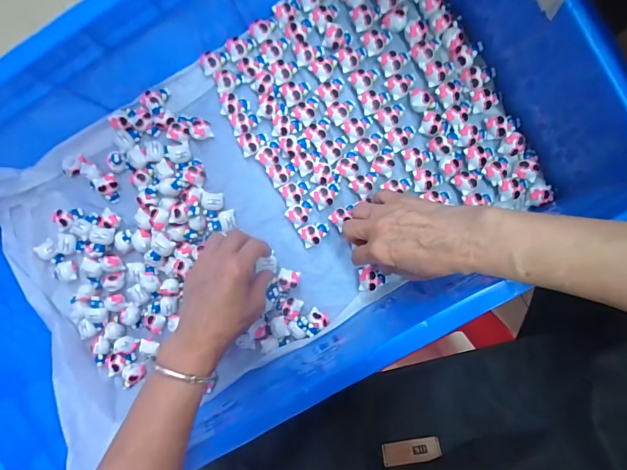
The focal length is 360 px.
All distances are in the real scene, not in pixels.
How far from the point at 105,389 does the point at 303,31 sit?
1.604 ft

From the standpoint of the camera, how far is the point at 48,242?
0.456 metres

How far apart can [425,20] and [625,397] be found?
0.417 meters

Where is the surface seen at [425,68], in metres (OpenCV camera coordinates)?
(0.127, -0.188, 0.410)

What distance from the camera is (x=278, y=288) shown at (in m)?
0.440

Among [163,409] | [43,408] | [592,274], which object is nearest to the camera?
[592,274]

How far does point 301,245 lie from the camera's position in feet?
1.457

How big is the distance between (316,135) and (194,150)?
153 mm

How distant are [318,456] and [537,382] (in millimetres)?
227

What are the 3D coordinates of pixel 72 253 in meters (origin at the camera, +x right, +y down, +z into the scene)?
(-0.305, 0.023, 0.457)

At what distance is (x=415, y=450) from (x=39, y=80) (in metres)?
0.515

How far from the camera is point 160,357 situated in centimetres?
31.1

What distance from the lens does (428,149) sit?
1.391ft

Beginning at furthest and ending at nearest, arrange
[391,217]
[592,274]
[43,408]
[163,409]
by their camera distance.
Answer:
[43,408], [391,217], [163,409], [592,274]

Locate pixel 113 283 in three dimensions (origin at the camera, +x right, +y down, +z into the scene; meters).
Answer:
(-0.248, 0.061, 0.449)

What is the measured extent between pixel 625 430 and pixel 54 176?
2.098 feet

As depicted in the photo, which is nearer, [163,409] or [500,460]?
[163,409]

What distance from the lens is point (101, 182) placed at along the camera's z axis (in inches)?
17.36

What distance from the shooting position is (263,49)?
0.421 metres

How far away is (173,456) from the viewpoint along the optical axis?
27.1cm

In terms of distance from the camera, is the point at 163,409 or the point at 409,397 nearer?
the point at 163,409

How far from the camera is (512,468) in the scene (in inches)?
12.84
